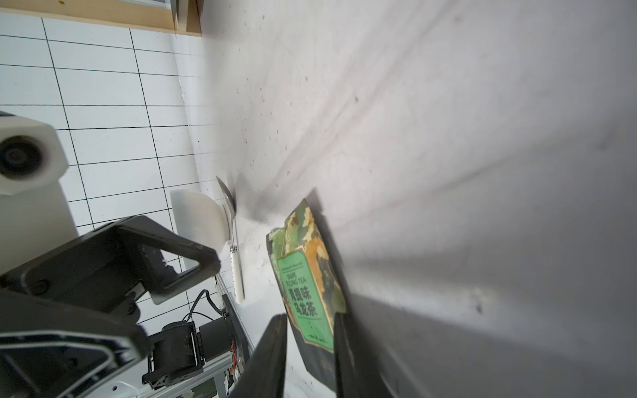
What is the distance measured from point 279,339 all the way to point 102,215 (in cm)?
73.3

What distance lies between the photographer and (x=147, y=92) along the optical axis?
63.0cm

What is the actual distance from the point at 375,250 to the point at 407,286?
1.4 cm

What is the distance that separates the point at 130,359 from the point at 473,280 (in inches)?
5.02

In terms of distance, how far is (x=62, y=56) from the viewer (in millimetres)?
544

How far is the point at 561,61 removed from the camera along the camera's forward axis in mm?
33

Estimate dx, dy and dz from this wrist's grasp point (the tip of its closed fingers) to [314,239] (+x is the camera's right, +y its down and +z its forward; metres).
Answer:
(0.002, -0.034, 0.002)

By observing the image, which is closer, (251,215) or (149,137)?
(251,215)

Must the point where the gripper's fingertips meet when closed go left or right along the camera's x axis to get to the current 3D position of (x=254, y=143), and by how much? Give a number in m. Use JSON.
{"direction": "left", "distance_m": 0.040}

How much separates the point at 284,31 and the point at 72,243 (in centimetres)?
16.3

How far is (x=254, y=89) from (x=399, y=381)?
0.501 feet

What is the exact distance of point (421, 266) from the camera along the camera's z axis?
2.39 inches

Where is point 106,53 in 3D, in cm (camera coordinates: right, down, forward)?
(-53.5, -35.8, 58.5)

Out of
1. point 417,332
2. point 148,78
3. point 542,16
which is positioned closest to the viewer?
point 542,16

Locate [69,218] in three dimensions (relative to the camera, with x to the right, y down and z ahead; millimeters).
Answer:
(-146, 11, 135)

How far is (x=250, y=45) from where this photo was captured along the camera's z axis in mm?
131

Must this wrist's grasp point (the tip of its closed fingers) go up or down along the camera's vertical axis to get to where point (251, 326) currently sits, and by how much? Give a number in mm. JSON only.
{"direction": "down", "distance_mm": 110}

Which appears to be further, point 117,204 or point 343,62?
point 117,204

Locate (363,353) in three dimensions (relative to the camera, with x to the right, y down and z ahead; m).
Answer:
(0.017, 0.046, 0.071)

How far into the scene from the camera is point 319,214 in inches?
3.96

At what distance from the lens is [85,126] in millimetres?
566

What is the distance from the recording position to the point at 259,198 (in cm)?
17.6

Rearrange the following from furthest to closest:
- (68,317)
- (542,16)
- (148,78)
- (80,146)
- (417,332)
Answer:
(148,78) → (80,146) → (68,317) → (417,332) → (542,16)

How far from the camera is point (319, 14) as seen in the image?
0.074 m

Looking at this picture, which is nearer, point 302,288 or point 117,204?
point 302,288

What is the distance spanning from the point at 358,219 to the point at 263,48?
97 mm

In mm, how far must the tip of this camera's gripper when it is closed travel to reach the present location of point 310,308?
12
